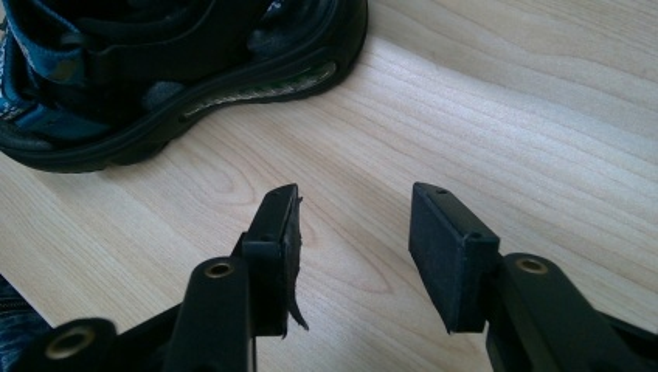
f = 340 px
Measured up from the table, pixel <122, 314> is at zero inches.
